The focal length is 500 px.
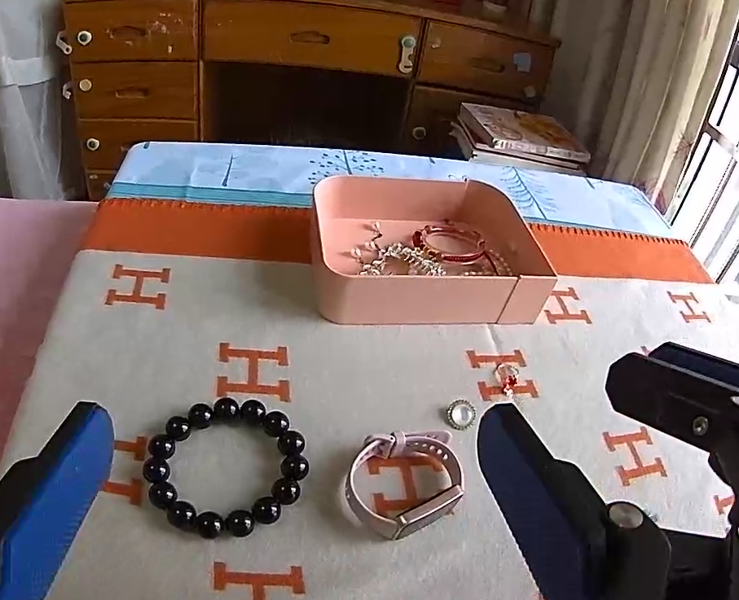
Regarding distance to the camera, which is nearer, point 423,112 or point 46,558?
point 46,558

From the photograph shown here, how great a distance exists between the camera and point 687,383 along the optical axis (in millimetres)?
119

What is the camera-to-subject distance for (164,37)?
94.8cm

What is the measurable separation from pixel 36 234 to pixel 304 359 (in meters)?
0.45

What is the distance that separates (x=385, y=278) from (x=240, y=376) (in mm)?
114

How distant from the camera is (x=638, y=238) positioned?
20.69 inches

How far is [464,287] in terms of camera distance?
35.1 centimetres

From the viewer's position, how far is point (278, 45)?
100.4 centimetres

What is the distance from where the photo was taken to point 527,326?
0.39m

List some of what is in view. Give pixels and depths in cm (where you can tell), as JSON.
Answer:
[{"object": "black bead bracelet", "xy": [226, 466]}, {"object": "round brooch", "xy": [460, 416], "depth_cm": 31.6}, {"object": "pink smart band", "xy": [403, 485]}, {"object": "red bangle", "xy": [452, 245]}, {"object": "red-stone ring", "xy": [509, 377]}, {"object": "pink tray", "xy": [424, 298], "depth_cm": 35.1}]

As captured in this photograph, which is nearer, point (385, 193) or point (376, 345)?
point (376, 345)

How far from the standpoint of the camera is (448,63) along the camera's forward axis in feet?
3.49

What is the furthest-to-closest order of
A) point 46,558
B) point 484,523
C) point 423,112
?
point 423,112 → point 484,523 → point 46,558

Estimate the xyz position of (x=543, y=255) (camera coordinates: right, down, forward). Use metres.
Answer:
(0.138, -0.033, 0.378)

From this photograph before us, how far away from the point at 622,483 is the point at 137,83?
1.20 metres

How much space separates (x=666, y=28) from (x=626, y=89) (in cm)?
18.5

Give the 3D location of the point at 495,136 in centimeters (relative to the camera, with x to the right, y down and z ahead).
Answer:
(24.7, -30.4, 89.7)

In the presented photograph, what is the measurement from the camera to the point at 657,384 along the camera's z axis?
12.8cm
